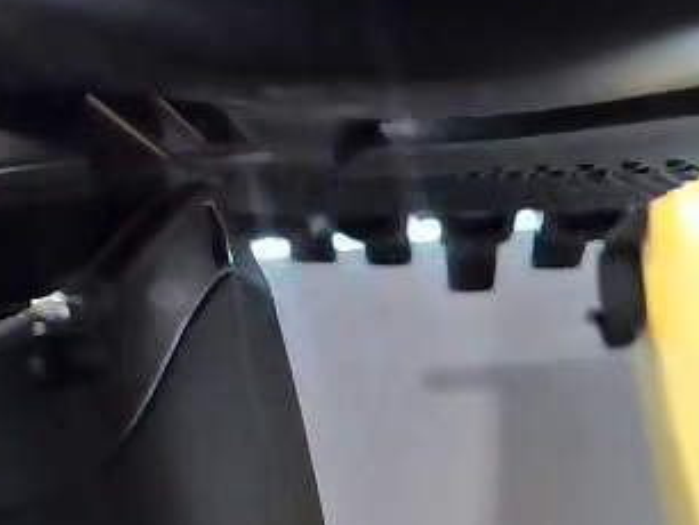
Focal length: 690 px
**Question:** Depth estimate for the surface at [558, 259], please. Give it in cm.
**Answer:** about 10.7 centimeters

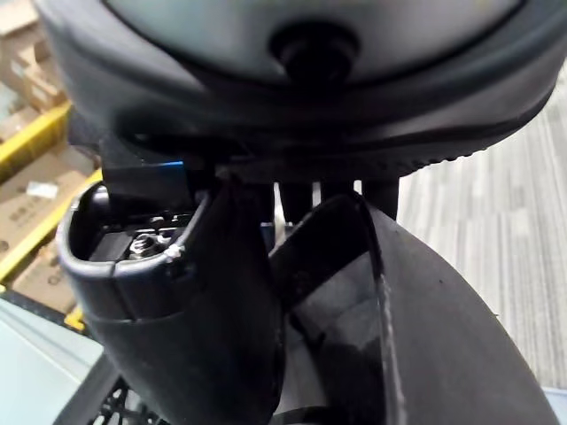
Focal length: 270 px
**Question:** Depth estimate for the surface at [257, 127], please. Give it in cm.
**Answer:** about 5.9 centimeters

